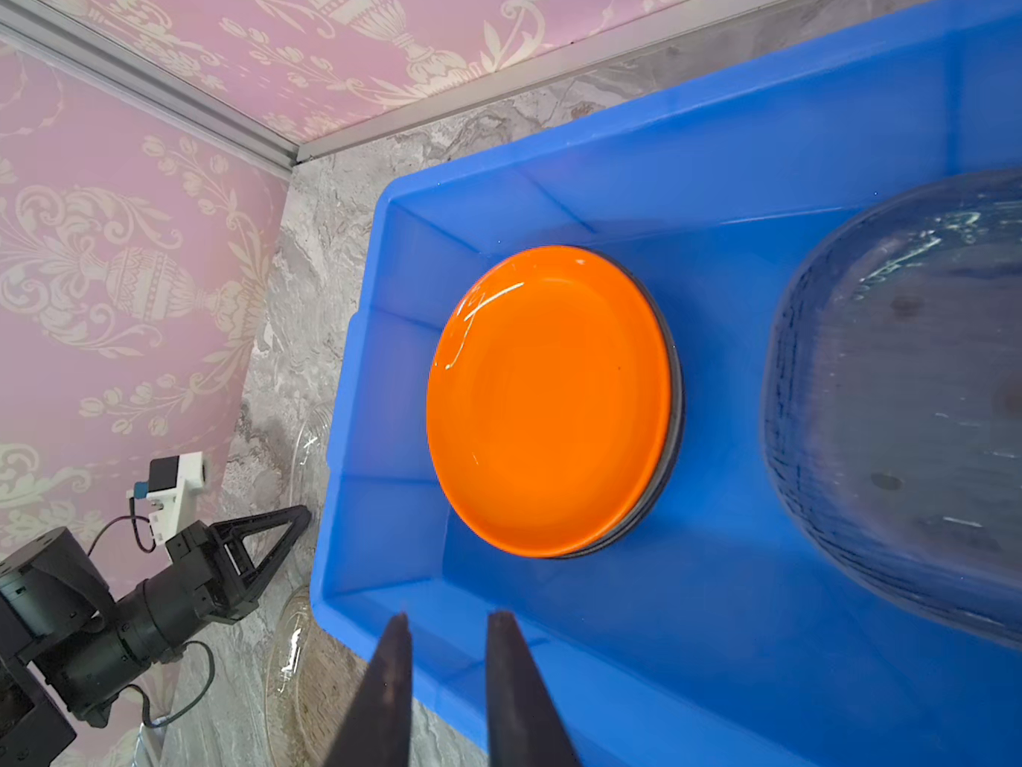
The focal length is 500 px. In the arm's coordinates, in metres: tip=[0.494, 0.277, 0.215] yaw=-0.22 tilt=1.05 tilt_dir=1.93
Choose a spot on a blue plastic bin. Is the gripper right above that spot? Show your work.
Blue plastic bin: pixel (747, 686)
Where the gripper would land: (734, 583)
Error right in the image ≈ -0.003 m
Error up in the image ≈ -0.038 m
Image right, in the arm's axes = (cos(yaw), sin(yaw)) = (cos(-0.22), sin(-0.22)) = (0.976, -0.218)
Image up, in the arm's axes = (-sin(yaw), cos(yaw)) = (0.218, 0.976)
Move = error right × image right + error up × image up = -0.003 × (0.976, -0.218) + (-0.038) × (0.218, 0.976) = (-0.011, -0.036) m
Target = tip + move = (0.494, 0.277) + (-0.011, -0.036) = (0.483, 0.241) m
Length of the move = √((-0.011)² + (-0.036)²) = 0.038 m
Lined up (within 0.02 m)? 0.038 ≥ 0.02, so no
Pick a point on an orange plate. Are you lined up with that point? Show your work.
Orange plate: pixel (548, 386)
Where the gripper would land: (734, 583)
Error right in the image ≈ -0.066 m
Error up in the image ≈ 0.093 m
Image right, in the arm's axes = (cos(yaw), sin(yaw)) = (cos(-0.22), sin(-0.22)) = (0.976, -0.218)
Image up, in the arm's axes = (-sin(yaw), cos(yaw)) = (0.218, 0.976)
Move = error right × image right + error up × image up = -0.066 × (0.976, -0.218) + 0.093 × (0.218, 0.976) = (-0.044, 0.105) m
Target = tip + move = (0.494, 0.277) + (-0.044, 0.105) = (0.450, 0.382) m
Length of the move = √((-0.044)² + 0.105²) = 0.114 m
Lined up (within 0.02 m)? 0.114 ≥ 0.02, so no
